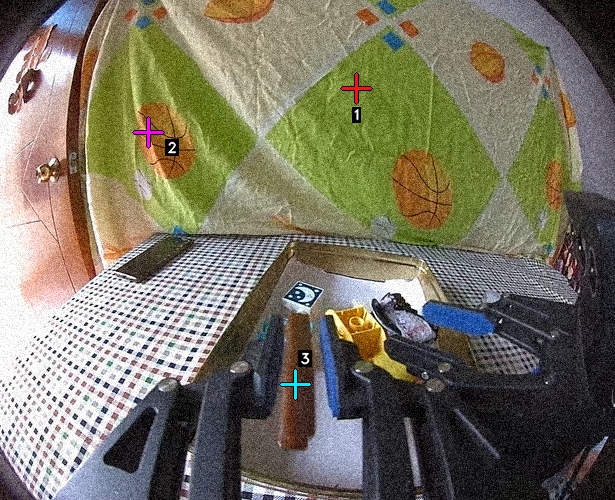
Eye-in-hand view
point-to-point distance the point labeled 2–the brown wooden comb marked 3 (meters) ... 0.476
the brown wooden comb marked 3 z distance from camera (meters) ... 0.106
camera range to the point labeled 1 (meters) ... 0.316
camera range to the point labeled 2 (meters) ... 0.325
